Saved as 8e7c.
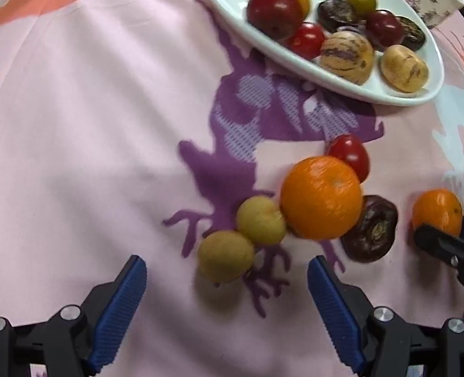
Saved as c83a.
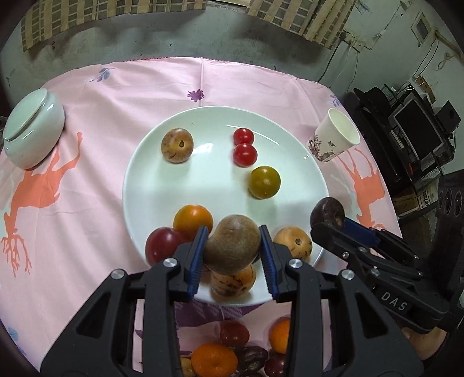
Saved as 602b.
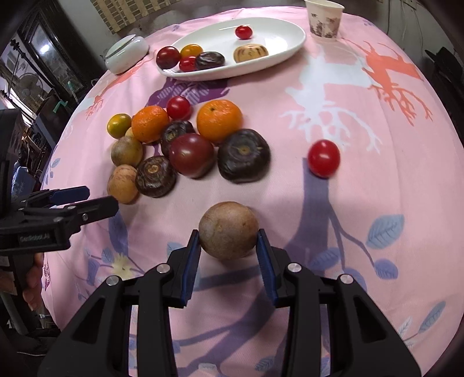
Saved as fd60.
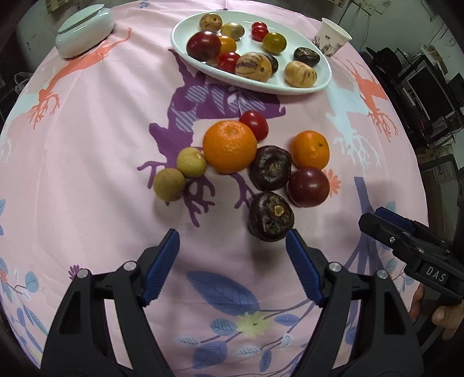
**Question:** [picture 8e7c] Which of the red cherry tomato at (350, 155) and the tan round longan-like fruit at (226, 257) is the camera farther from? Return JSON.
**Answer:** {"estimate": "red cherry tomato"}

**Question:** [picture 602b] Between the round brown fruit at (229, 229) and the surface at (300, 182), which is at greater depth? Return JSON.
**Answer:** {"estimate": "surface at (300, 182)"}

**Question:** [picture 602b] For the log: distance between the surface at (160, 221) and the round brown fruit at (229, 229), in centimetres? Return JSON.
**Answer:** {"estimate_cm": 8.8}

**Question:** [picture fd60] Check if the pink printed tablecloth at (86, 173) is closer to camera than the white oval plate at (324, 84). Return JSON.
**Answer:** {"estimate": true}

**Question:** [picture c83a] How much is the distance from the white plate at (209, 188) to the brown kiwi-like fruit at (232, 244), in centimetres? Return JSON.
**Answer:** {"estimate_cm": 12.7}

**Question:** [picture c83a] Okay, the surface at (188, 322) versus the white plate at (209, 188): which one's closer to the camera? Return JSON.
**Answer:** {"estimate": "surface at (188, 322)"}

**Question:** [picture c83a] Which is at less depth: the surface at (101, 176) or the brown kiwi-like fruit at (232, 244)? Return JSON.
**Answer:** {"estimate": "brown kiwi-like fruit at (232, 244)"}

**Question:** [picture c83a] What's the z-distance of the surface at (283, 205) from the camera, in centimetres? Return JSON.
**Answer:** {"estimate_cm": 23.2}

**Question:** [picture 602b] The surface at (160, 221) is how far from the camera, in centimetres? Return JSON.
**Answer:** {"estimate_cm": 16.2}

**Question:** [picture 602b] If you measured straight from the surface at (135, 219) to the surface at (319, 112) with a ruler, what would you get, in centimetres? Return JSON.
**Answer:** {"estimate_cm": 22.6}

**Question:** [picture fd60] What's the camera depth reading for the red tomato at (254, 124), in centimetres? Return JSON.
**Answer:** {"estimate_cm": 16.2}

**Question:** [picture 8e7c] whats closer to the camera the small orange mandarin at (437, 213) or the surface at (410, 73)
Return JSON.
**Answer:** {"estimate": "small orange mandarin at (437, 213)"}

